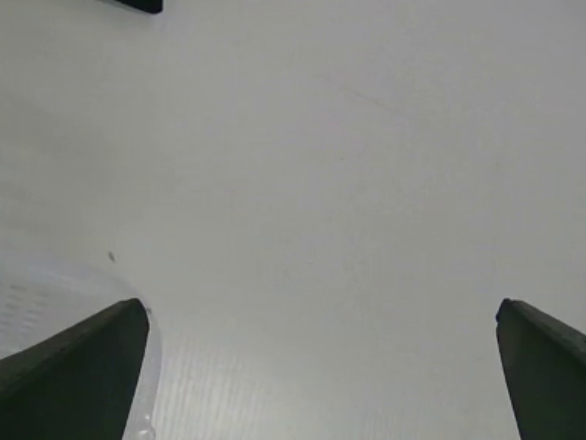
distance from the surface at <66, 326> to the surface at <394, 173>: 260 millimeters
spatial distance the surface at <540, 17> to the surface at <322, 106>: 284 millimeters
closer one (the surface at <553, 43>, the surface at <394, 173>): the surface at <394, 173>
